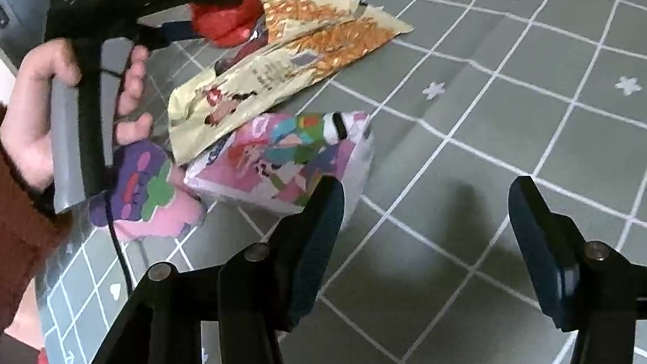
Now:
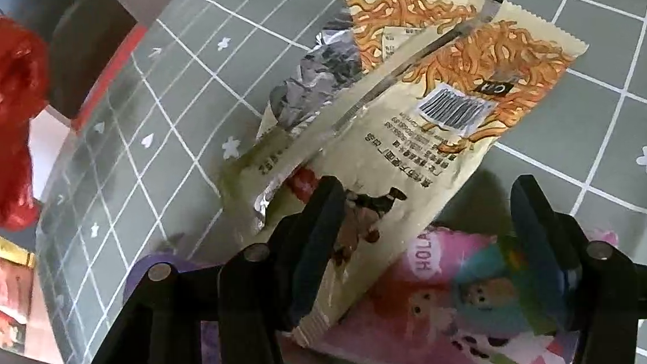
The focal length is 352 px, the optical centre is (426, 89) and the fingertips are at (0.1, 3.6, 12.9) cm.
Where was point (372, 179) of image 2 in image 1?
[245, 87]
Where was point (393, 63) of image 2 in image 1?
[285, 39]
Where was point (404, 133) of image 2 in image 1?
[272, 69]
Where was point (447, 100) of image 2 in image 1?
[307, 56]
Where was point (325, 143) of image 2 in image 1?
[232, 76]
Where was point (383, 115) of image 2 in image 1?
[266, 61]
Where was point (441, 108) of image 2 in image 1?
[301, 59]
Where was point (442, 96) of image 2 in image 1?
[305, 55]
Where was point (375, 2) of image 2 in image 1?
[279, 1]
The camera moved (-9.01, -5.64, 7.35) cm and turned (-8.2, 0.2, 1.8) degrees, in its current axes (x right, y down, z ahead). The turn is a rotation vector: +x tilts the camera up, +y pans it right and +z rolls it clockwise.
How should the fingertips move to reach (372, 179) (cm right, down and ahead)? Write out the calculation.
In image 1: (245, 87)
Lens distortion: large, but it has little effect on this depth
Corrected for the turn = (245, 87) rotated by (8.2, -0.2, -1.8) degrees = (241, 42)
Parallax in y = 42 − 179 = -137 px
Pixels from centre = 42 − 89 = -47 px
Depth = (focal length × move down − pixels from centre × move ahead) / parallax = (352 × (-5.64) − (-47) × 7.35) / (-137) = (-1985.28 − (-345.45)) / (-137) = -1639.83 / (-137) = 12.0 cm
Right of the camera = (x − centre x) × depth / focal length = (372 − 426) × 12.0 / 352 = -1.8 cm
Down from the camera = (y − centre y) × depth / focal length = (179 − 89) × 12.0 / 352 = 3.1 cm
Offset = (right, down, depth) − fingertips = (-1.8, 3.1, 12.0) − (0.1, 3.6, 12.9) = (-1.9, -0.5, -0.9) cm
Between the fingers? maybe
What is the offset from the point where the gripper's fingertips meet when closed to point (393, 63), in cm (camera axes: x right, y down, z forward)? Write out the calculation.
In image 1: (285, 39)
Lens distortion: too large to triangulate
Depth by eye ≈ 16.0 cm
Right of the camera = (x − centre x) × depth / focal length = (393 − 426) × 16.0 / 352 = -1.5 cm
Down from the camera = (y − centre y) × depth / focal length = (63 − 89) × 16.0 / 352 = -1.2 cm
Offset = (right, down, depth) − fingertips = (-1.5, -1.2, 16.0) − (0.1, 3.6, 12.9) = (-1.6, -4.8, 3.1) cm
Between the fingers? no
